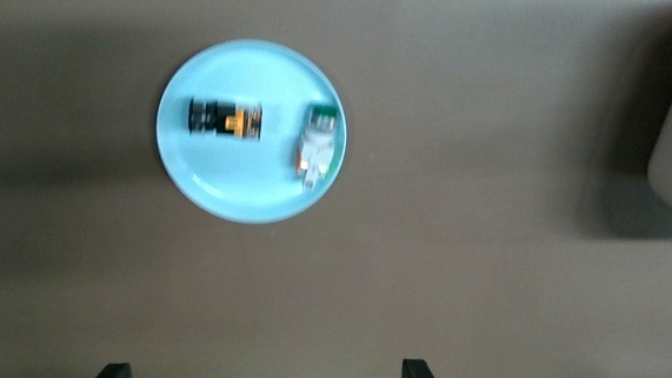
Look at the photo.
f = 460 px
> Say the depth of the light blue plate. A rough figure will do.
479 mm.
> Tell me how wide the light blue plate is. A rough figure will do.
185 mm.
